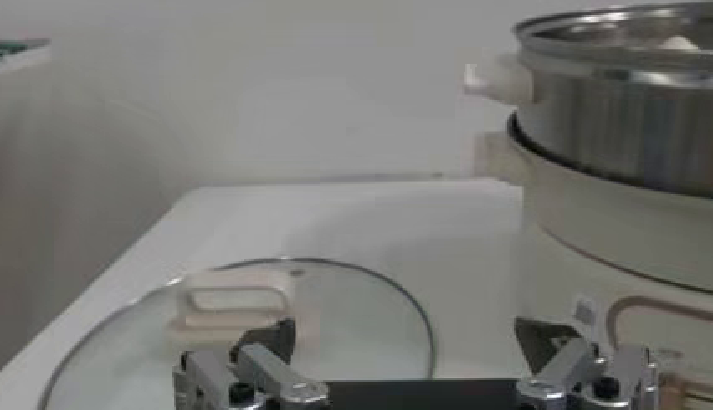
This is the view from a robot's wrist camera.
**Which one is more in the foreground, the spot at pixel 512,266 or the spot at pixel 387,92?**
The spot at pixel 512,266.

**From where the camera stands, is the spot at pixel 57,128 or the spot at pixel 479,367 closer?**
The spot at pixel 479,367.

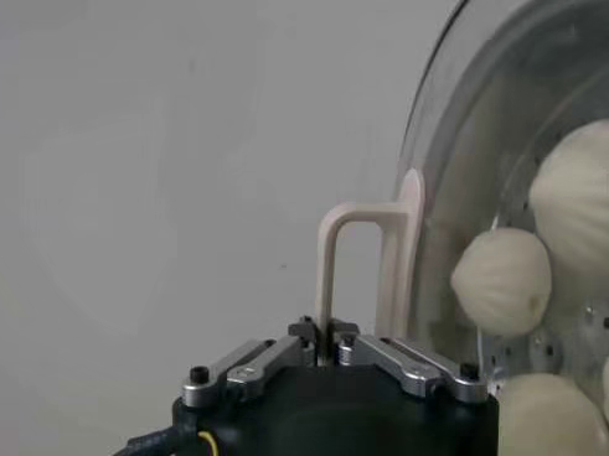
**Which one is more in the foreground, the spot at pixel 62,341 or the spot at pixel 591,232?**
The spot at pixel 591,232.

